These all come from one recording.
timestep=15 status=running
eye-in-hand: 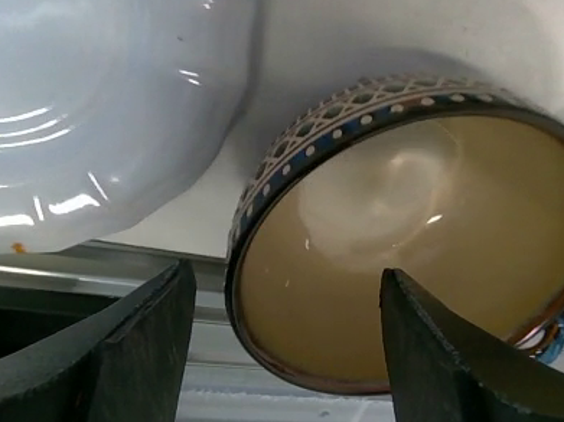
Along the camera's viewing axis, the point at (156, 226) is 210 millimetres out.
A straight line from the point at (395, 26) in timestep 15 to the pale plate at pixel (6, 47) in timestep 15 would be 112 millimetres long.
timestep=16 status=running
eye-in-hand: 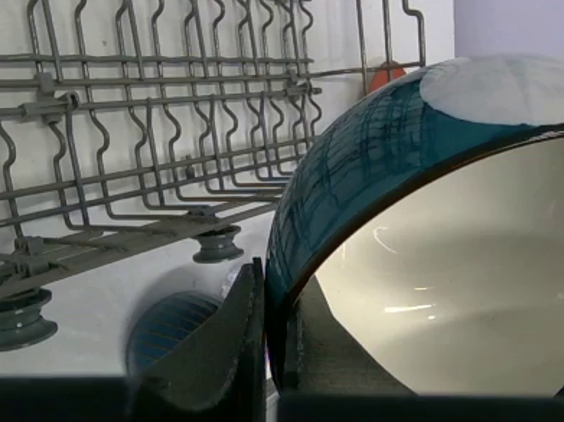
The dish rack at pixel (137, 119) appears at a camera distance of 369 millimetres.
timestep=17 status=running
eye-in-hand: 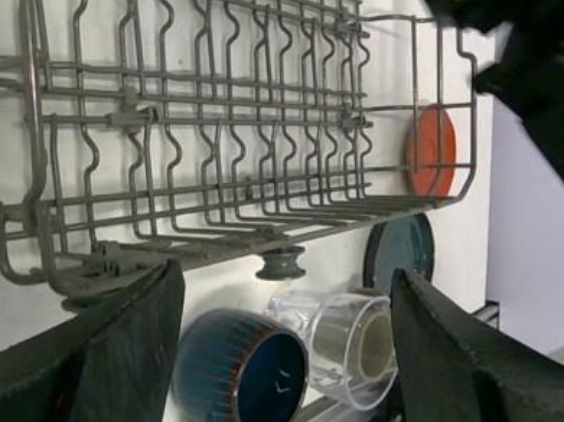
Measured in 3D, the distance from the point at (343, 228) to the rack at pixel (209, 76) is 135 millimetres.
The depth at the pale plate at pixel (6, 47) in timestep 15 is 153 millimetres.
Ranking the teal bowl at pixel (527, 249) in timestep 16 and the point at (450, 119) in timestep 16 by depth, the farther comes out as the teal bowl at pixel (527, 249) in timestep 16.
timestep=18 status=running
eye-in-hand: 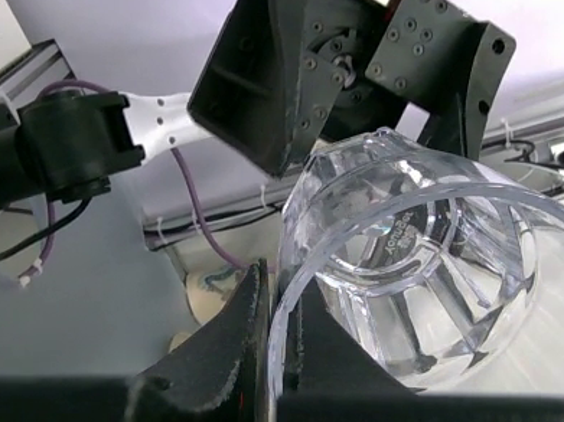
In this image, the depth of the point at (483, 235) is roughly 163 millimetres.
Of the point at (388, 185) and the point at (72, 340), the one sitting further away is the point at (72, 340).
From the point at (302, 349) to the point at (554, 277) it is 89 millimetres.
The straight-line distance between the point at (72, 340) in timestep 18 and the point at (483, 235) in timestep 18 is 525 millimetres.
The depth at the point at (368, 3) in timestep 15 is 168 millimetres.
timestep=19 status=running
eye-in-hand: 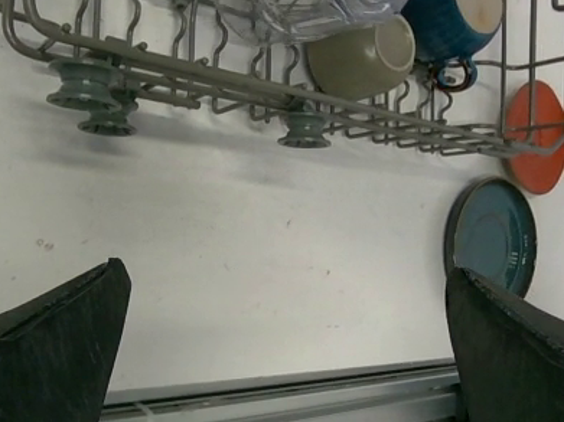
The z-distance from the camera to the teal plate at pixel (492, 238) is 549 millimetres.
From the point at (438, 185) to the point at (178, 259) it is 259 millimetres.
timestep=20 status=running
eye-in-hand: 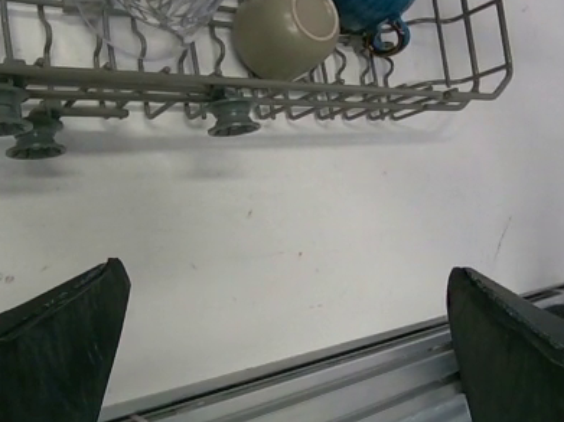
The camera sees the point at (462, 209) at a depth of 557 millimetres.
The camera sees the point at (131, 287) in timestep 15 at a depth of 227 millimetres.
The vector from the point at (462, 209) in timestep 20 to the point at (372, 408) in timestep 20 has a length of 218 millimetres.
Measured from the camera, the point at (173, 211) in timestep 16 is 387 millimetres away.
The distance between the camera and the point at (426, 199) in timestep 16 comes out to 166 millimetres.
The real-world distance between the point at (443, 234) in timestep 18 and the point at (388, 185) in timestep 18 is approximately 60 millimetres.
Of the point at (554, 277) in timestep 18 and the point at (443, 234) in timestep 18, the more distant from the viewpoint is the point at (443, 234) in timestep 18.
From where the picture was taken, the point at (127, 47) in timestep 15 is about 155 millimetres away.
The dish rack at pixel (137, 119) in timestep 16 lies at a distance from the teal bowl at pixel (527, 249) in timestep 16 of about 271 millimetres.
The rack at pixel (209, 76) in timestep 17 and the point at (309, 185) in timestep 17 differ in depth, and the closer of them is the rack at pixel (209, 76) in timestep 17.
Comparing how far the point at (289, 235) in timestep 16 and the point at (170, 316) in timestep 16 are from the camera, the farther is the point at (170, 316) in timestep 16.
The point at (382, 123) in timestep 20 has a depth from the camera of 503 millimetres.
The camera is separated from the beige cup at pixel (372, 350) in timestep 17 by 482 millimetres.
